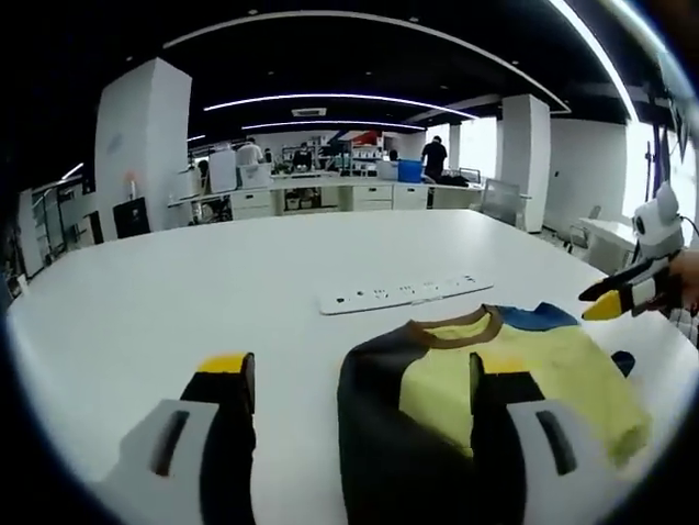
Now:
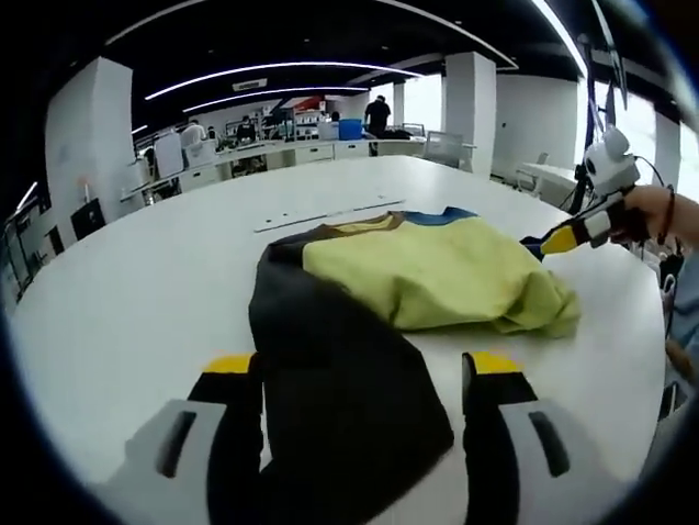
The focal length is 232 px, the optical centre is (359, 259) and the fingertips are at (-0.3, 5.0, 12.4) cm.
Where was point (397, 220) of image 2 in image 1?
[495, 321]
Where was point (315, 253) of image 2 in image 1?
[417, 384]
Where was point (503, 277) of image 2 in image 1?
[611, 430]
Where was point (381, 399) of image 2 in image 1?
out of view
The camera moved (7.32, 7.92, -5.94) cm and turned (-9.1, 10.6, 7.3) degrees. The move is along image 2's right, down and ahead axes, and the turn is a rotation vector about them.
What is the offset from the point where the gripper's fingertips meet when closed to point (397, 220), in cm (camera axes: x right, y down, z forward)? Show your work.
Same point in image 1: (495, 321)
Lens distortion: too large to triangulate
Depth ~ 34.9 cm
Right of the camera ~ 5.9 cm
Down from the camera ~ -5.9 cm
From the fingertips = (right, down, depth) - fingertips = (5.9, -5.9, 34.9) - (-0.3, 5.0, 12.4) = (6.2, -10.9, 22.5) cm
Between the fingers? no
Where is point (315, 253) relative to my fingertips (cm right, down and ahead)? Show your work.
Same point in image 1: (417, 384)
Lens distortion: too large to triangulate
Depth ~ 23.7 cm
Right of the camera = (x - centre x) * depth / focal length = (315 - 359) * 23.7 / 232 = -4.5 cm
Down from the camera = (y - centre y) * depth / focal length = (253 - 259) * 23.7 / 232 = -0.6 cm
From the fingertips = (right, down, depth) - fingertips = (-4.5, -0.6, 23.7) - (-0.3, 5.0, 12.4) = (-4.2, -5.6, 11.3) cm
Between the fingers? no
